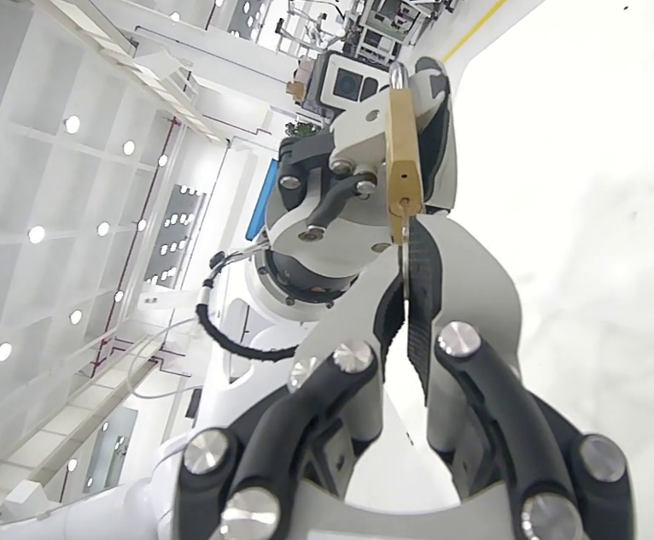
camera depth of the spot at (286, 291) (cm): 26.8
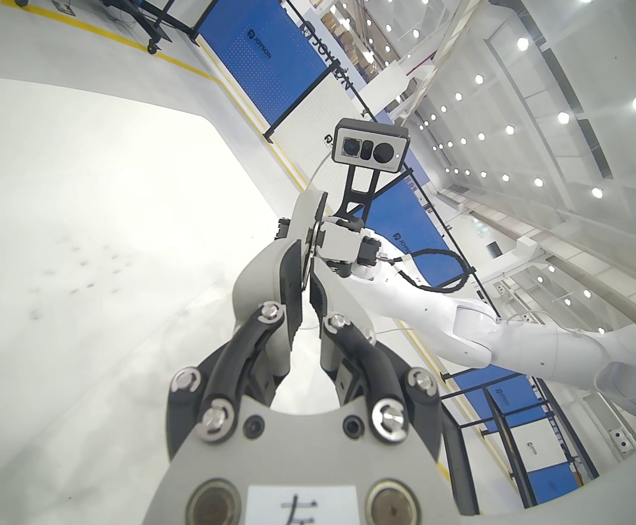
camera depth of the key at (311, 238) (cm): 14.9
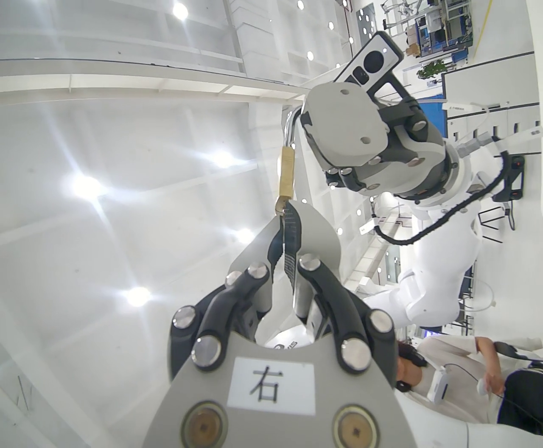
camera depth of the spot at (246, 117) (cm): 361.8
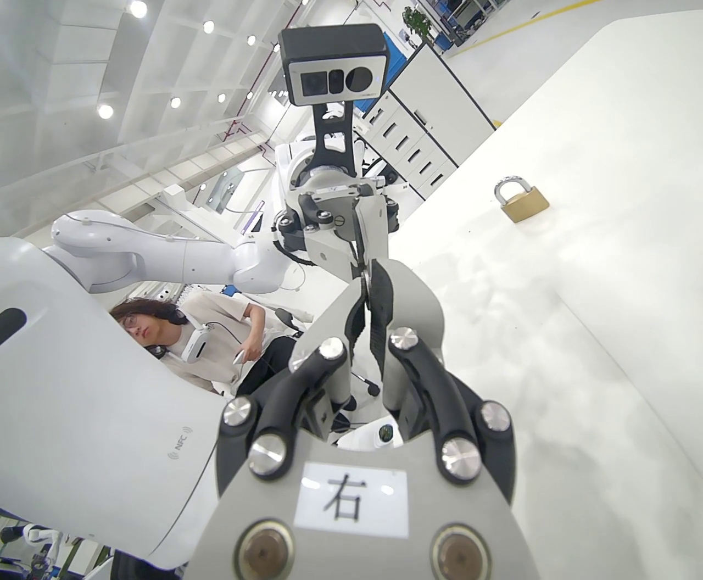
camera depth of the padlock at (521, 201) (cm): 31.3
